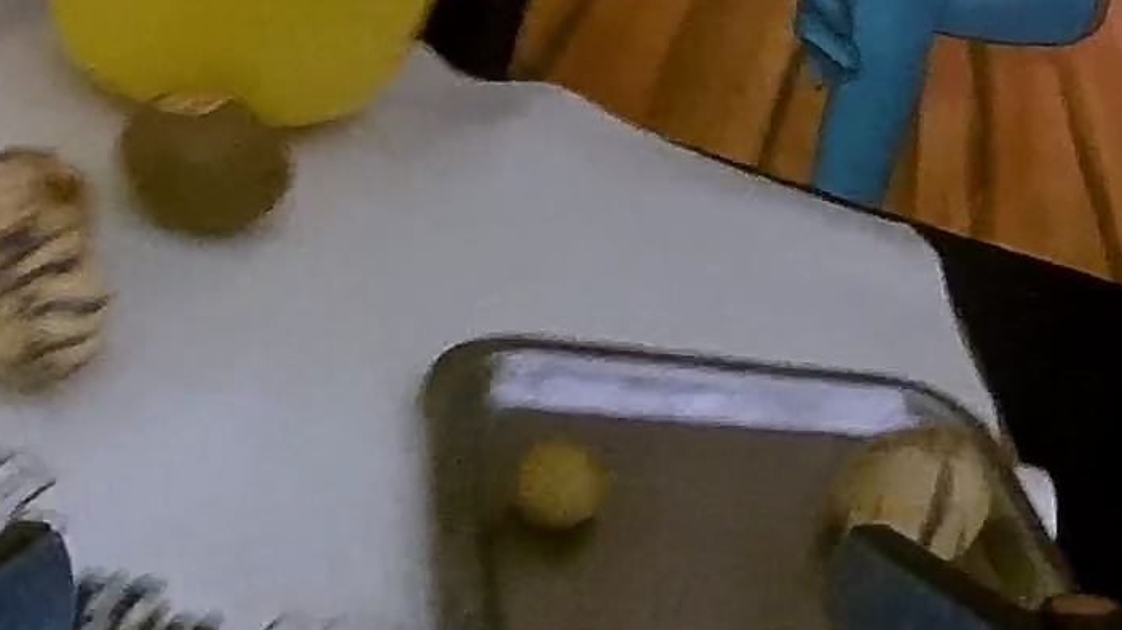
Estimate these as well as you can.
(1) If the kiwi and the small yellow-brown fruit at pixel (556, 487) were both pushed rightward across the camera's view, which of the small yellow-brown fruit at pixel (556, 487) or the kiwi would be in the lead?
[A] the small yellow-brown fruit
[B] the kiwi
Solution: A
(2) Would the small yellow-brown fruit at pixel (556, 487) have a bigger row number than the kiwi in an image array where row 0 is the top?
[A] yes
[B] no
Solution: A
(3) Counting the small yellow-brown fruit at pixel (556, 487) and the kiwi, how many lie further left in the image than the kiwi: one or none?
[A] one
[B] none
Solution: B
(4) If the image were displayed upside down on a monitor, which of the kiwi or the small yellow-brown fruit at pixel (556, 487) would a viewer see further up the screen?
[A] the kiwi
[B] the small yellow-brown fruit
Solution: B
